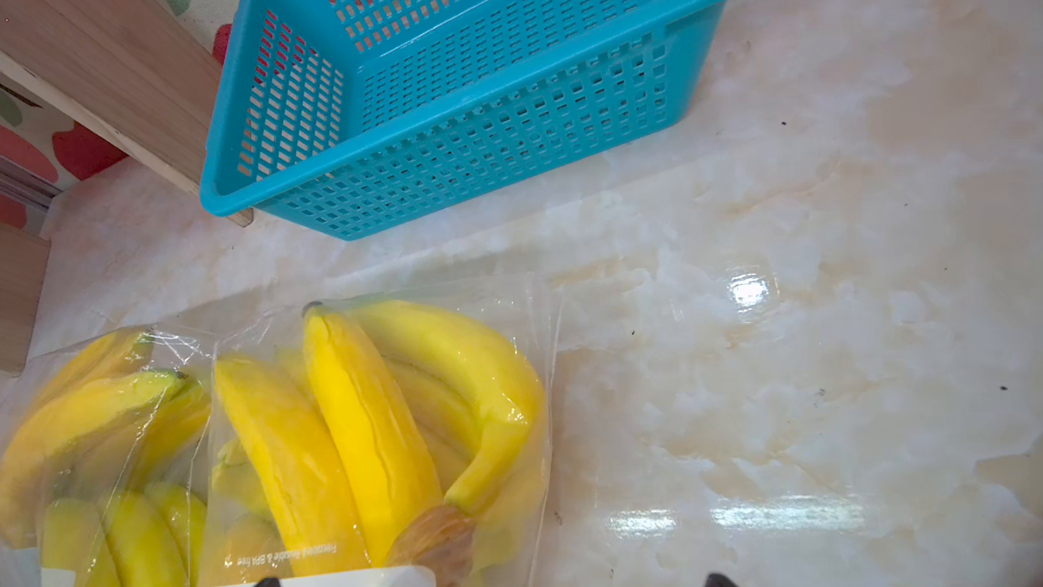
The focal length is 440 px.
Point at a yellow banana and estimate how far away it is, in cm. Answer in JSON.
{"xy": [389, 465], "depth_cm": 18.3}
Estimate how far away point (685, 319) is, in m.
0.253
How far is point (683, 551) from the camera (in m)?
0.218
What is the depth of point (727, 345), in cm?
24.0
